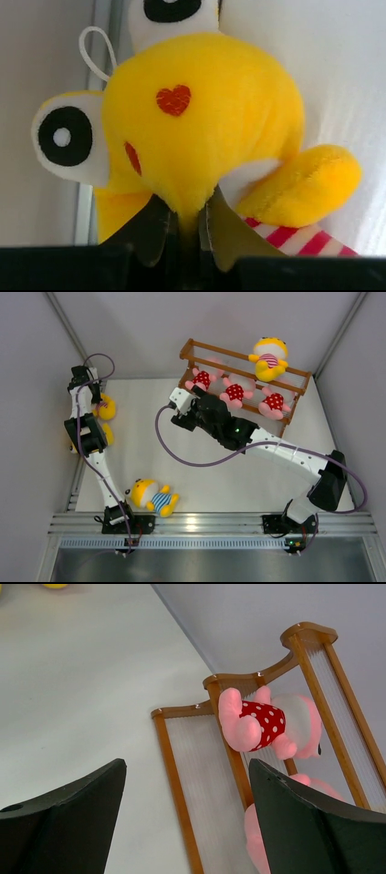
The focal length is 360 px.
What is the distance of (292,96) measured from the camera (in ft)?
0.442

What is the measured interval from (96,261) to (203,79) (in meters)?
0.088

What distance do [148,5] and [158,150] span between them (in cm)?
6.5

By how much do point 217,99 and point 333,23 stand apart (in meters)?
0.085

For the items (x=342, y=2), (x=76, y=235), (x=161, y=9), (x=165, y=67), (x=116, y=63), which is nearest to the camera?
(x=165, y=67)

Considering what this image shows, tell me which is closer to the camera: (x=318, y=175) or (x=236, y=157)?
(x=236, y=157)

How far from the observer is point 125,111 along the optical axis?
0.387 ft

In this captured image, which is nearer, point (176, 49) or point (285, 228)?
point (176, 49)

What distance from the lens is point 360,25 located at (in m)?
0.161

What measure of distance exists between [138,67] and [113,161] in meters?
0.035

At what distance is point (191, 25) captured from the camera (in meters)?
0.133

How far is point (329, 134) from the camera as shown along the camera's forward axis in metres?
0.175

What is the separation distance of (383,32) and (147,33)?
4.22 inches

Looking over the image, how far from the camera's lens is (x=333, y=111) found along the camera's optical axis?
0.172 m

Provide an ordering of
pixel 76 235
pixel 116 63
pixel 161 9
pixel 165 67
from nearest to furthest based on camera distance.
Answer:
pixel 165 67 < pixel 161 9 < pixel 116 63 < pixel 76 235

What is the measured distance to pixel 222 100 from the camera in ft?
0.373

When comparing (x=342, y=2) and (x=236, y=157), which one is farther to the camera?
(x=342, y=2)

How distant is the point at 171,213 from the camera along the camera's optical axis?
0.331ft

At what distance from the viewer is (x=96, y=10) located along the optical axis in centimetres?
19.0

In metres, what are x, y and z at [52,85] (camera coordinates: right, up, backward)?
(-0.075, 0.032, -0.189)

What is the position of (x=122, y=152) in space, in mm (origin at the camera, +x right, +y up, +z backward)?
(-24, -3, -124)

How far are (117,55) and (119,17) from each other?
2.0 cm

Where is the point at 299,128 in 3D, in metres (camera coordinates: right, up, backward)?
(0.042, 0.007, -0.142)
